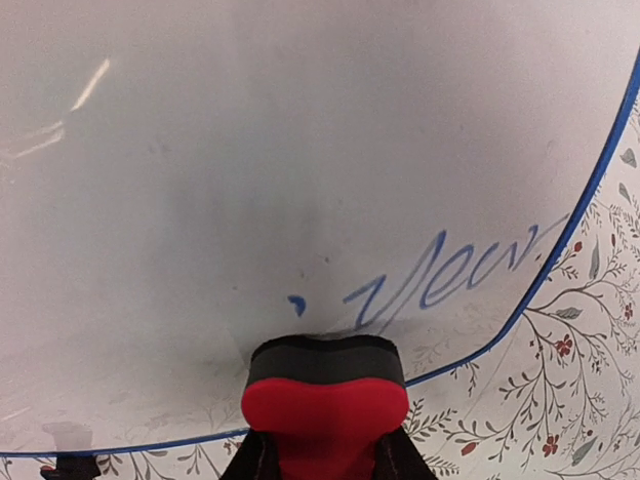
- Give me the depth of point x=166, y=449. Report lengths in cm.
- It's roughly 14.2 centimeters from the lens.
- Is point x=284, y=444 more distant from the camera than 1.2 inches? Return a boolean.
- True
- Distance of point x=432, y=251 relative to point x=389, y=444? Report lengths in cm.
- They're about 4.7 centimeters apart.
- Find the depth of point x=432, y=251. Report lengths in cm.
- Maybe 7.6 centimeters.
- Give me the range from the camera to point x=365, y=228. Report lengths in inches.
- Estimated at 2.6 inches.
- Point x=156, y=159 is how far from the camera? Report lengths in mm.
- The camera is 44 millimeters from point x=156, y=159.
